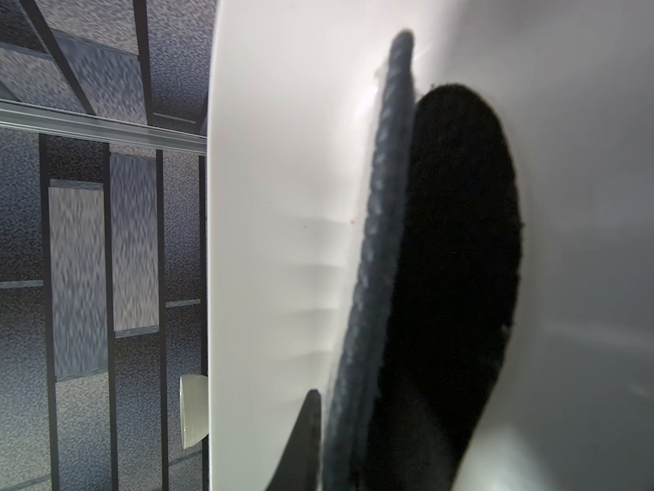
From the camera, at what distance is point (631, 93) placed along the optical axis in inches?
2.22

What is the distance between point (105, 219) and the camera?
575mm

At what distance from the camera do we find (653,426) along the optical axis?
0.06m

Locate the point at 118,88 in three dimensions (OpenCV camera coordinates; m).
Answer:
(-0.325, -0.228, 0.434)

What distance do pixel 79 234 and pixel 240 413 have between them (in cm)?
62.2

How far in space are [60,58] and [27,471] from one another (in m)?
0.68

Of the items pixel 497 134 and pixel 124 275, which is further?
pixel 124 275

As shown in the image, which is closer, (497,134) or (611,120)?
(611,120)

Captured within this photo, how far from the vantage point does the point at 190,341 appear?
0.67 m

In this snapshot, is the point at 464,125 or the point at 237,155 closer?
the point at 464,125

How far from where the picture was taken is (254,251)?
13.5cm

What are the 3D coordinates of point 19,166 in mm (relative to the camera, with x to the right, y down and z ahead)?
(-561, -134, 508)

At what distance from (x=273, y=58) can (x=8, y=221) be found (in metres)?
0.68

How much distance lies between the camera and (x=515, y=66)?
0.247ft

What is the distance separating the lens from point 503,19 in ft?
0.25

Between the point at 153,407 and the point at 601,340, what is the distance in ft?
2.62

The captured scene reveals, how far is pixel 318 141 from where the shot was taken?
13.6 centimetres

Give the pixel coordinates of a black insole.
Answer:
(460, 212)
